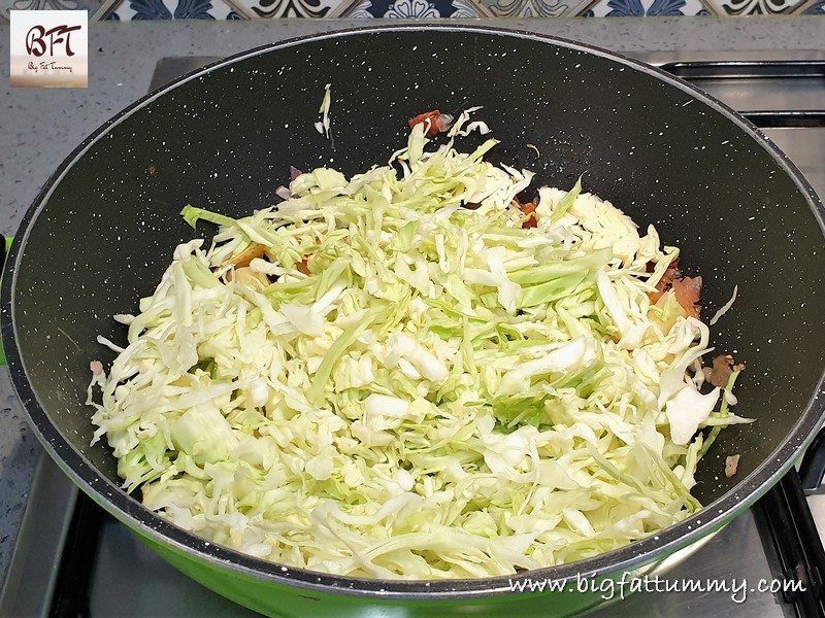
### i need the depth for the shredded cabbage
The camera is 0.403 meters from the shredded cabbage.

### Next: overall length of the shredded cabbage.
About 0.225 meters, I think.

